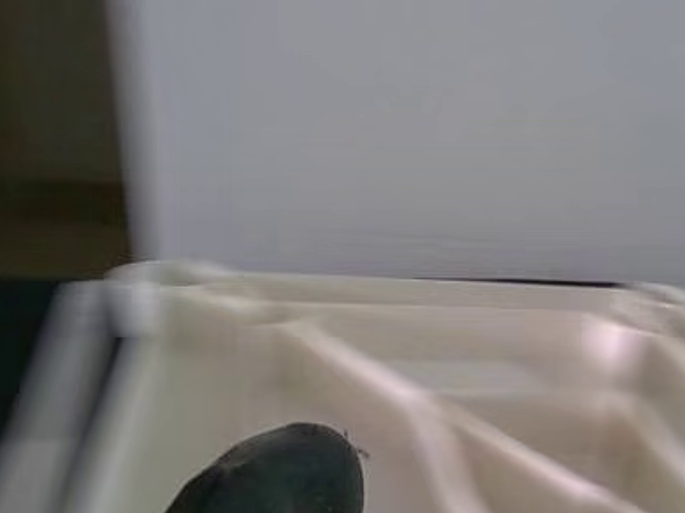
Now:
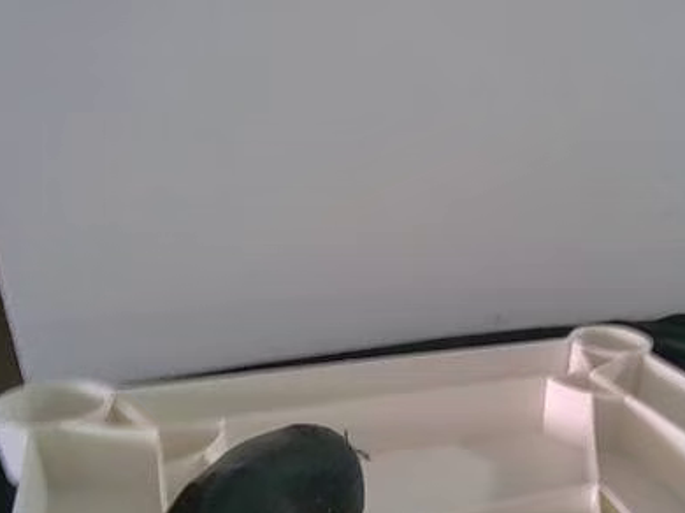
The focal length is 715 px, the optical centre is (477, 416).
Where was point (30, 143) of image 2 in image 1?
[182, 67]
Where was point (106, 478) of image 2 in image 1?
[209, 346]
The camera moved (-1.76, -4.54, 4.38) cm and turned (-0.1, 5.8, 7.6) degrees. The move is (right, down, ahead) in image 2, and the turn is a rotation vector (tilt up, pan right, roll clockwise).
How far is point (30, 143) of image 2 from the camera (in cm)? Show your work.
Same point in image 1: (182, 67)
Lens distortion: small
Corrected for the turn = (182, 67) rotated by (0.1, -5.8, -7.6) degrees = (46, 96)
Disparity in y = 96 - 143 = -47 px
Pixels from centre = 96 - 416 = -320 px
Depth = (focal length × move down - pixels from centre × move ahead) / disparity = (715 × (-4.54) - (-320) × 4.38) / (-47) = (-3246.1 - (-1401.6)) / (-47) = -1844.5 / (-47) = 39.2 cm
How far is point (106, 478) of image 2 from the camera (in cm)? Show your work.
Same point in image 1: (209, 346)
Lens distortion: small
Corrected for the turn = (209, 346) rotated by (0.1, -5.8, -7.6) degrees = (116, 384)
Disparity in y = 384 - 478 = -94 px
Pixels from centre = 384 - 416 = -32 px
Depth = (focal length × move down - pixels from centre × move ahead) / disparity = (715 × (-4.54) - (-32) × 4.38) / (-94) = (-3246.1 - (-140.16)) / (-94) = -3105.94 / (-94) = 33.0 cm
